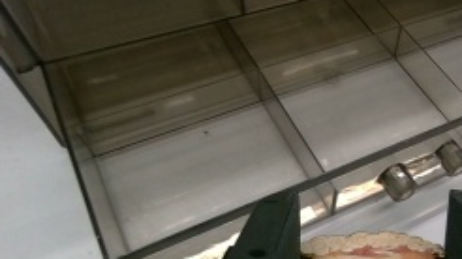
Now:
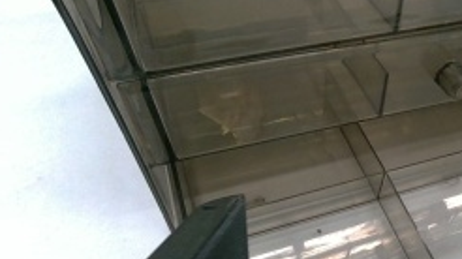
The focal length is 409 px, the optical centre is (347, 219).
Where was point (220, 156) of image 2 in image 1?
[108, 78]
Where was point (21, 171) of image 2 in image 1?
out of view
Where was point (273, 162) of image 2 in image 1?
[161, 79]
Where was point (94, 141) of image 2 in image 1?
out of view
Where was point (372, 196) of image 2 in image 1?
[256, 98]
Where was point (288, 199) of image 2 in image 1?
[177, 110]
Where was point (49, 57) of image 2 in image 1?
out of view
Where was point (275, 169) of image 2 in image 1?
[163, 85]
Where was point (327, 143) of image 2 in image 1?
[214, 58]
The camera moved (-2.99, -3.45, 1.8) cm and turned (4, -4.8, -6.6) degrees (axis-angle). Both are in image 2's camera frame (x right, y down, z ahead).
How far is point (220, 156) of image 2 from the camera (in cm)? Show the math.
Same point in image 1: (108, 78)
Lens distortion: small
Without the rotation = (108, 78) rotated by (-4, 4.8, 6.6) degrees = (171, 92)
Disparity in y = 92 - 156 = -64 px
Pixels from centre = 92 - 219 = -127 px
Depth = (focal length * move down - pixels from centre * move ahead) / disparity = (409 * (-3.45) - (-127) * 1.8) / (-64) = (-1411.05 - (-228.6)) / (-64) = -1182.45 / (-64) = 18.5 cm
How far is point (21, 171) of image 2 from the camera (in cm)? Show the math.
Same point in image 1: out of view, so can't triangulate
Depth by eye ~ 17.1 cm
